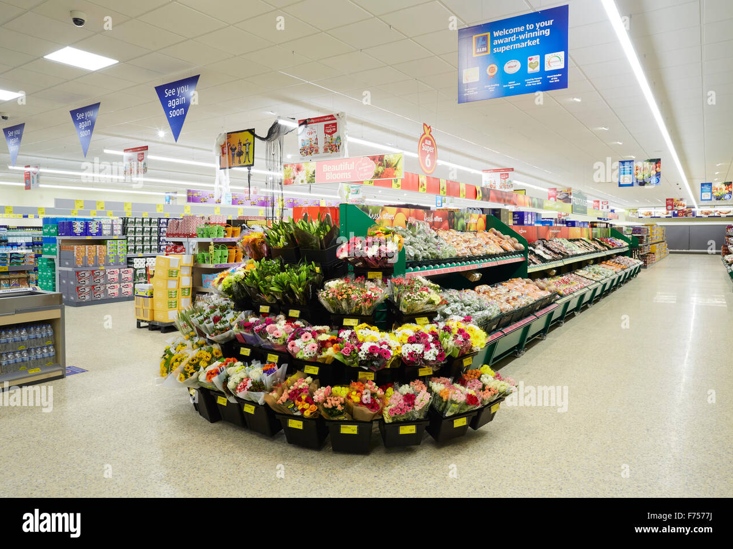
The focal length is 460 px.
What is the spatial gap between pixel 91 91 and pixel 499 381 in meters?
8.27

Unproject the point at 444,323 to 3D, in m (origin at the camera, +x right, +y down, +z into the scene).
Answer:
(0.60, 0.38, 3.58)

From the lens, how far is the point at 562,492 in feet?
8.60

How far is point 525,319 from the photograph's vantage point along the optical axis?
558cm

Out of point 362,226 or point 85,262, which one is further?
point 85,262

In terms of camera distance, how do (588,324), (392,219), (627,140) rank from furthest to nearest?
(627,140), (588,324), (392,219)

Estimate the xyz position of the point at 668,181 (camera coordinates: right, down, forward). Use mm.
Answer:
(12774, -3945, 19599)

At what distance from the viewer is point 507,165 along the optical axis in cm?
1537

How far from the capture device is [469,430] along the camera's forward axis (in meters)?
3.45

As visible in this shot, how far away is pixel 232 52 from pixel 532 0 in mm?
3841

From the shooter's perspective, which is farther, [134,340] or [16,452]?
[134,340]

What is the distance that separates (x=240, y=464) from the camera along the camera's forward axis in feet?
9.59

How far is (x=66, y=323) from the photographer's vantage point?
7.65m

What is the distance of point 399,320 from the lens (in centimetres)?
361

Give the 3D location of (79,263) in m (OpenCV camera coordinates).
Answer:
(-5.85, -0.22, 9.47)

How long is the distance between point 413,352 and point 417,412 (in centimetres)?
39

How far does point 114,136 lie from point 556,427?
12.3m

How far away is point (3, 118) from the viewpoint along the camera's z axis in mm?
9570

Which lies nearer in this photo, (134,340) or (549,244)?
(134,340)

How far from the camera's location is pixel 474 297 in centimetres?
489

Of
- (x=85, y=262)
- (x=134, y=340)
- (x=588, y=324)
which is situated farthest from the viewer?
(x=85, y=262)

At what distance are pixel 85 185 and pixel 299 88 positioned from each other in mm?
17995

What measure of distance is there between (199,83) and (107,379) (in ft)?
16.8
